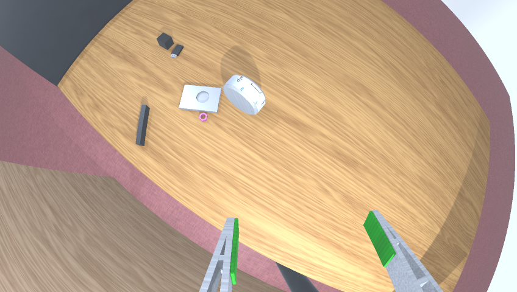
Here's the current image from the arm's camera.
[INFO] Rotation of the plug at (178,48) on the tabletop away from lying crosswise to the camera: 70°
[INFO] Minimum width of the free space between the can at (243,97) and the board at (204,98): 0.7 in
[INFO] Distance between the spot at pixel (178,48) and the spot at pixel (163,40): 1.8 in
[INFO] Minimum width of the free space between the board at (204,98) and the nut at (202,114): 0.2 in
